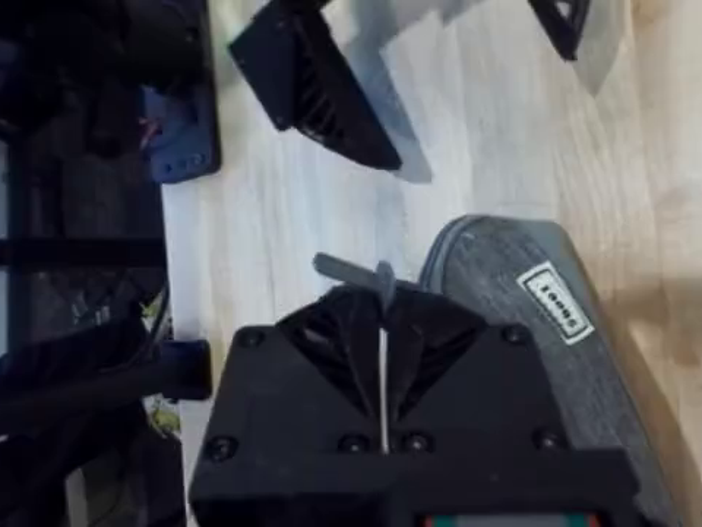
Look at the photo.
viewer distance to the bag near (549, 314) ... 0.231 meters
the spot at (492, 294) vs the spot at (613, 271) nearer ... the spot at (492, 294)
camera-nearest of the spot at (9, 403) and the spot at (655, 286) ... the spot at (655, 286)
